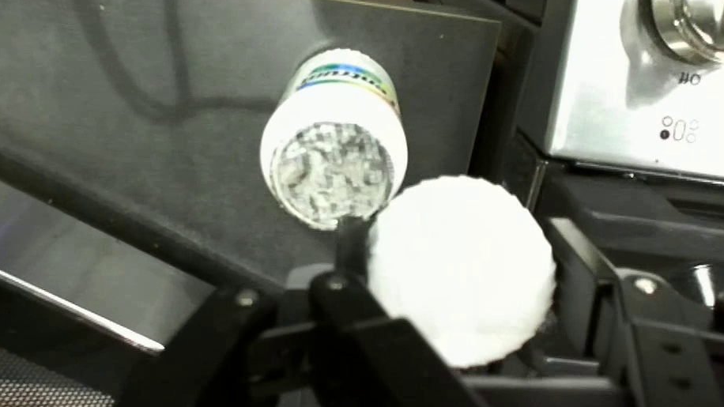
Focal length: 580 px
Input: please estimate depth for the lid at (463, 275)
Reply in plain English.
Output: Depth: 16.1 centimetres.
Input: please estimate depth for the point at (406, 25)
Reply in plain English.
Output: Depth: 27.5 centimetres.
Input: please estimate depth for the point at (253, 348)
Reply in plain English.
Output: Depth: 10.7 centimetres.
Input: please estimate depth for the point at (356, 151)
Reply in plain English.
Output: Depth: 19.5 centimetres.
